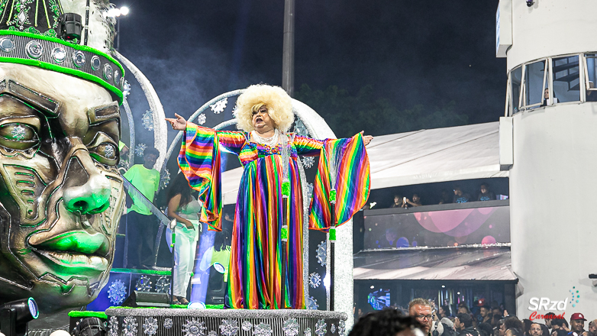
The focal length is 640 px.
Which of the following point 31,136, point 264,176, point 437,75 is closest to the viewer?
point 31,136

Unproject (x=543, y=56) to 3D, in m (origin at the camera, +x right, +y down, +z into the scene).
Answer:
(3.76, -1.71, 9.85)

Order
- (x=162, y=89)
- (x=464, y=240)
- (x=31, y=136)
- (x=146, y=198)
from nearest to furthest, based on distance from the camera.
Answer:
1. (x=31, y=136)
2. (x=146, y=198)
3. (x=162, y=89)
4. (x=464, y=240)

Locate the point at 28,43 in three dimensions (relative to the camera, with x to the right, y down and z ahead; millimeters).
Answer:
(-1451, -667, 3461)

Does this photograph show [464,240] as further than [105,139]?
Yes

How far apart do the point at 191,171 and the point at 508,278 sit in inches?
277

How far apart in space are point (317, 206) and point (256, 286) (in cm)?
83

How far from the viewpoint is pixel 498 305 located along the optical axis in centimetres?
1010

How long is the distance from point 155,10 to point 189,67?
115 cm

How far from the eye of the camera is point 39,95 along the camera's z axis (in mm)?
3393

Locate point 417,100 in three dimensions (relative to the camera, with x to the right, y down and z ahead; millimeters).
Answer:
(3607, -2040, 19438)

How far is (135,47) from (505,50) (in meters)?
6.15

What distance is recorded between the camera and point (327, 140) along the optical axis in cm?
487

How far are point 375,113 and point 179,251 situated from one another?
12752mm

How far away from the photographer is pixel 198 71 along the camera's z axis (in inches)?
474

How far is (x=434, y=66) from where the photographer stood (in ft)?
61.0

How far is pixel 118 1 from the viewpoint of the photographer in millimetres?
9773

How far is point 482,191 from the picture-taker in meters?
12.0

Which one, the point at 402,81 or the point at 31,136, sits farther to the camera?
the point at 402,81

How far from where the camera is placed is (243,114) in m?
4.71

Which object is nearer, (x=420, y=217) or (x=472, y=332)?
(x=472, y=332)

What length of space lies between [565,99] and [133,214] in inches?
277

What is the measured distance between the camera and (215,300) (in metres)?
6.80
